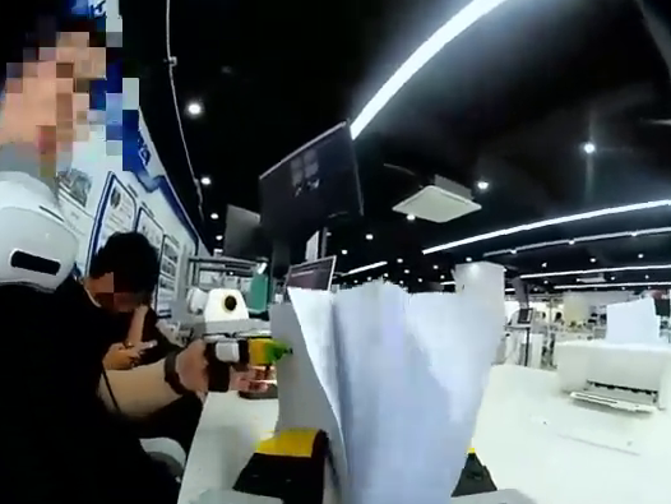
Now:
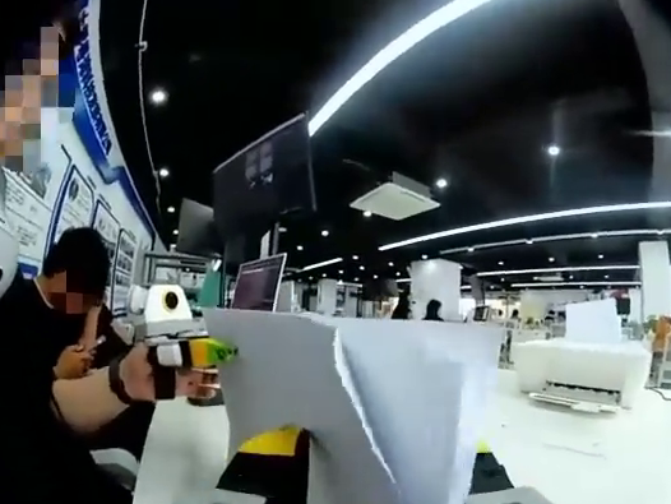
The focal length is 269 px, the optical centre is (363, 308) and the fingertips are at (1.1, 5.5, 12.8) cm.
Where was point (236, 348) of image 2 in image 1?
[291, 348]
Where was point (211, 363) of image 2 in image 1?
[266, 361]
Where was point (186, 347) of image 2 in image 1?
[245, 345]
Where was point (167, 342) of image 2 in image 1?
[226, 340]
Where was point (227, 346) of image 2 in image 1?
[283, 346]
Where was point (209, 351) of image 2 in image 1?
[266, 350]
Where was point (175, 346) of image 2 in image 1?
[234, 344]
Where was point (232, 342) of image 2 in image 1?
[287, 342]
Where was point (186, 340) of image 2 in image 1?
[245, 339]
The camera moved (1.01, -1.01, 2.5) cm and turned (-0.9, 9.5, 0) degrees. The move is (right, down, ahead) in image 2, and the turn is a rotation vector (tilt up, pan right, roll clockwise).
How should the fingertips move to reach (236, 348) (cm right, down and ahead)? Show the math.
Match in image 1: (291, 348)
Lens distortion: too large to triangulate
Estimated depth ~ 22.0 cm
Right of the camera ~ -11.3 cm
Down from the camera ~ 3.6 cm
From the fingertips = (right, down, depth) - fingertips = (-11.3, 3.6, 22.0) - (1.1, 5.5, 12.8) = (-12.4, -1.9, 9.2) cm
Is that point where the fingertips would close? no
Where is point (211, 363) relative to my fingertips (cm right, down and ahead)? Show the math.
Match in image 1: (266, 361)
Lens distortion: too large to triangulate
Estimated depth ~ 22.5 cm
Right of the camera ~ -14.6 cm
Down from the camera ~ 5.3 cm
From the fingertips = (right, down, depth) - fingertips = (-14.6, 5.3, 22.5) - (1.1, 5.5, 12.8) = (-15.7, -0.2, 9.7) cm
Is that point where the fingertips would close? no
